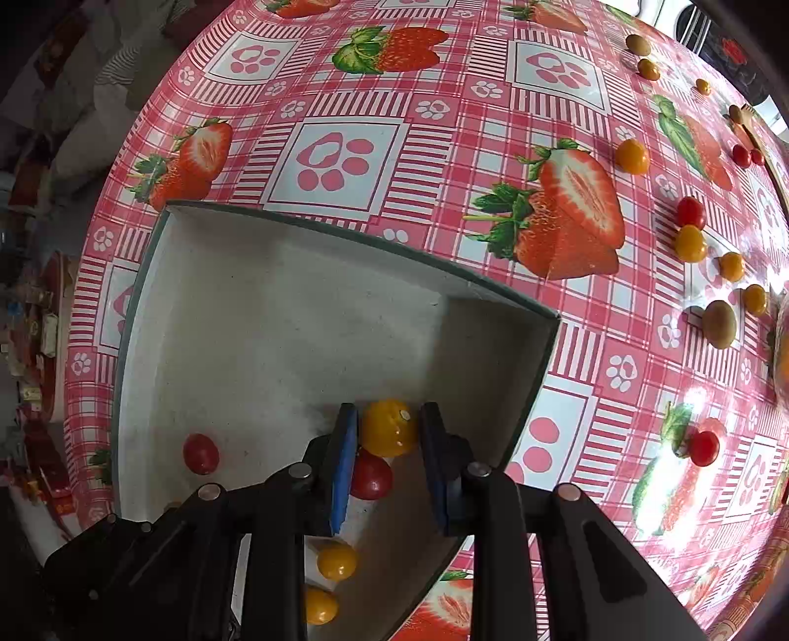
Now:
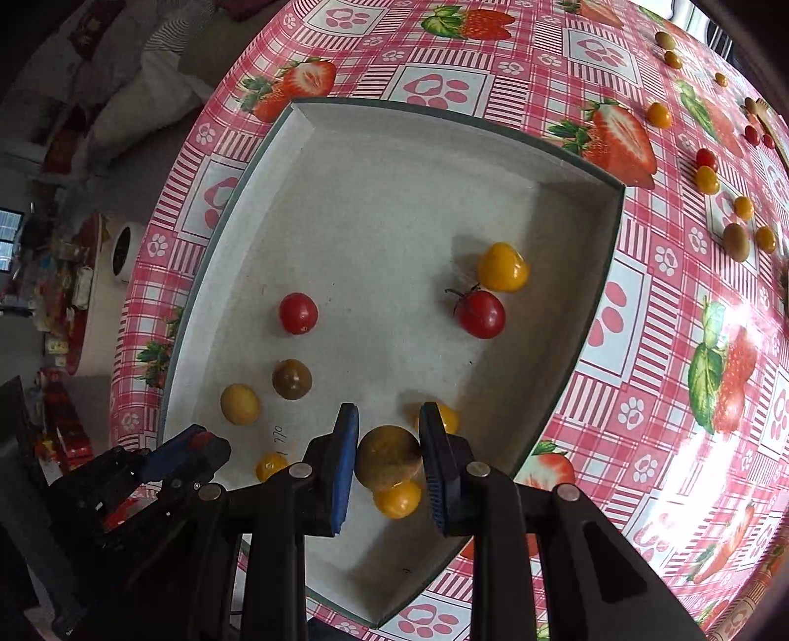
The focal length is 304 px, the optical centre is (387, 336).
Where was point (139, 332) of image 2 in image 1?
[85, 441]
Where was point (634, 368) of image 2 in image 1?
hidden
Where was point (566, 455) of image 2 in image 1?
hidden
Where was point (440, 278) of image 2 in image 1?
[327, 428]
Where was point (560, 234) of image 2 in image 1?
[473, 369]
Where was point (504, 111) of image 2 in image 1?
[414, 182]
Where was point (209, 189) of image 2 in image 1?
[117, 298]
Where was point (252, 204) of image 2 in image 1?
[150, 326]
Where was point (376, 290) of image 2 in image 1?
[267, 435]
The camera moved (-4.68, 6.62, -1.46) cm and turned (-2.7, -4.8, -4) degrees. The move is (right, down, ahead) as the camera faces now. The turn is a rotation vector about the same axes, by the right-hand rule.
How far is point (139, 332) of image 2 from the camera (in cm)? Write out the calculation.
Match in image 1: (85, 441)
Lens distortion: too large to triangulate
Depth by eye ≈ 18.2 cm
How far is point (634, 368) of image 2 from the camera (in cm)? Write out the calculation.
Match in image 1: hidden, so can't triangulate
Depth by eye ≈ 12.8 cm
